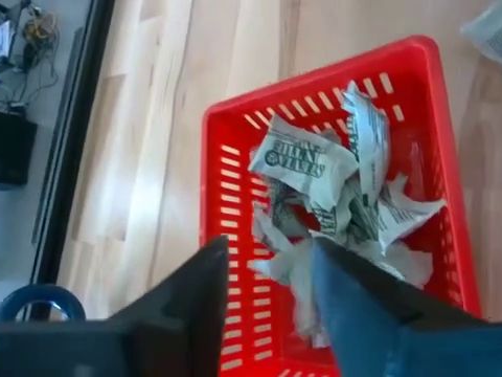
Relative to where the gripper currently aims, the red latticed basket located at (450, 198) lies 6.0 cm right and 1.5 cm up.
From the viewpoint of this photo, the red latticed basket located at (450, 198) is 11.3 cm away.
